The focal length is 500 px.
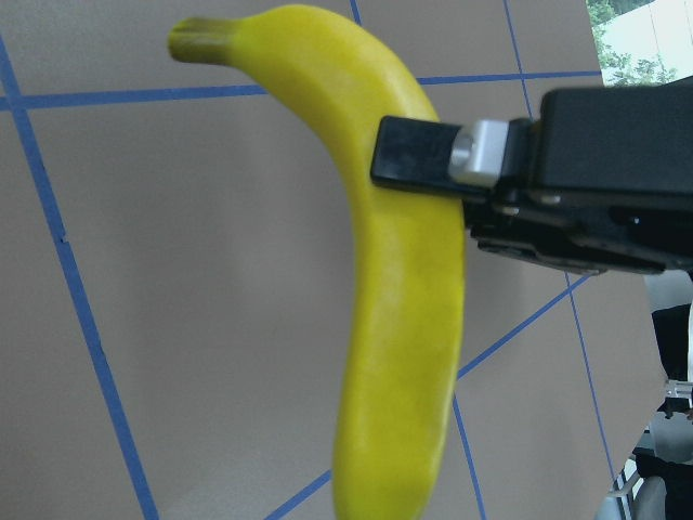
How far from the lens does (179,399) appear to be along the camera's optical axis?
421 mm

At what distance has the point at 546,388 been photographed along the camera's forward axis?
0.84 metres

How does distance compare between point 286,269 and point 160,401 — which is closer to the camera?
point 160,401

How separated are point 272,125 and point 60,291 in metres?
0.26

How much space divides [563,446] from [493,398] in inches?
9.43

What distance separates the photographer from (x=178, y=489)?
413 mm

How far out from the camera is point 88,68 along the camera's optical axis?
15.61 inches

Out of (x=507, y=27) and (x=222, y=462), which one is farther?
(x=507, y=27)

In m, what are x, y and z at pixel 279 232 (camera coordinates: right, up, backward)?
(-0.067, 0.030, -0.506)

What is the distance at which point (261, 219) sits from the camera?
49.3 cm

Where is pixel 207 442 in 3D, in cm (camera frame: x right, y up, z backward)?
(-12.0, -15.5, -43.3)

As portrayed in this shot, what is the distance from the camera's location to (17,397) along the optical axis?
0.34m

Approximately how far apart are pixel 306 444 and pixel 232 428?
89 mm

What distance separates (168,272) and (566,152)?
352 millimetres

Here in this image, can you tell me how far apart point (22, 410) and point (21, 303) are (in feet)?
0.24

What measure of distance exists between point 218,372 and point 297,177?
0.21 m

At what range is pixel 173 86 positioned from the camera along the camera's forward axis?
1.456 feet

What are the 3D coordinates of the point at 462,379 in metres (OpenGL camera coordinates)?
(0.159, -0.161, -0.687)

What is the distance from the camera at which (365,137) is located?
19.2 centimetres

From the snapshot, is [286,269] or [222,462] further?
[286,269]

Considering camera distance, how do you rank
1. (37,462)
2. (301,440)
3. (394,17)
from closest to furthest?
(37,462)
(301,440)
(394,17)

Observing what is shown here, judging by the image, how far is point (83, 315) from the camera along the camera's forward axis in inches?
14.86

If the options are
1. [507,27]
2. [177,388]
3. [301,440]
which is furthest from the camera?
[507,27]
